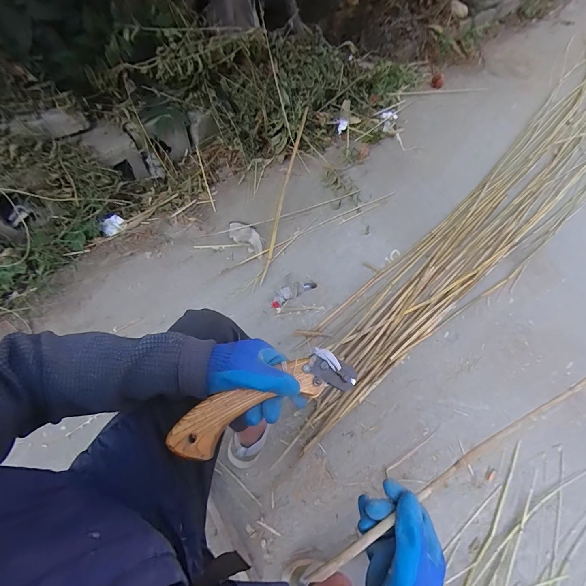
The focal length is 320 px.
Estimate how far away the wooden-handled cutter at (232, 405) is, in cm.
37.2
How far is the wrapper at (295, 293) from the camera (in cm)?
106.4
